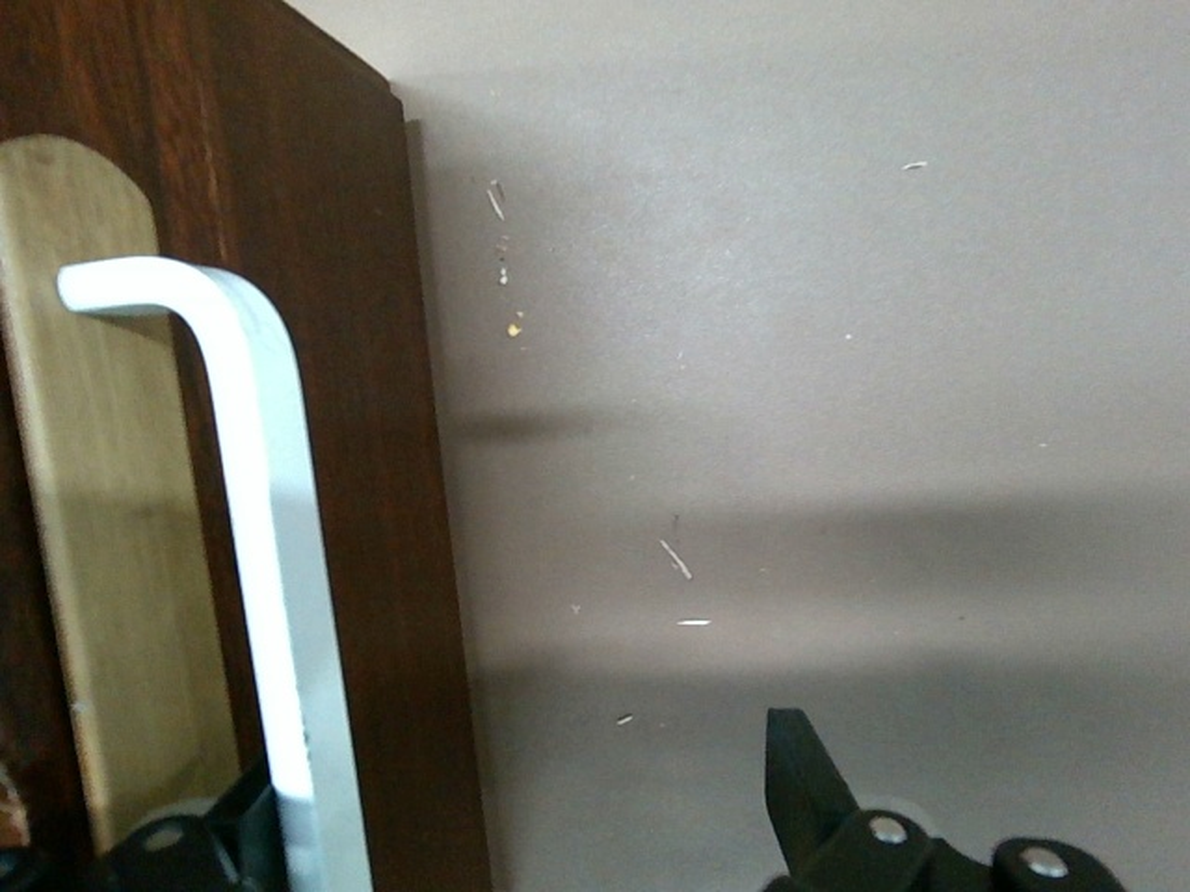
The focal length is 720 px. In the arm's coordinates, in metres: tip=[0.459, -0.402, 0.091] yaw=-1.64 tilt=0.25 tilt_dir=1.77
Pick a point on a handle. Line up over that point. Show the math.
Handle: at (281, 560)
Going straight down, the gripper lands at: (637, 585)
Error right in the image ≈ -0.029 m
Error up in the image ≈ 0.053 m
Image right, in the arm's axes = (cos(yaw), sin(yaw)) = (cos(-1.64), sin(-1.64)) = (-0.069, -0.998)
Image up, in the arm's axes = (-sin(yaw), cos(yaw)) = (0.998, -0.069)
Move = error right × image right + error up × image up = -0.029 × (-0.069, -0.998) + 0.053 × (0.998, -0.069) = (0.055, 0.025) m
Target = tip + move = (0.459, -0.402) + (0.055, 0.025) = (0.514, -0.377) m
Length of the move = √(0.055² + 0.025²) = 0.060 m
Already lined up (within 0.02 m)? 0.060 ≥ 0.02, so no
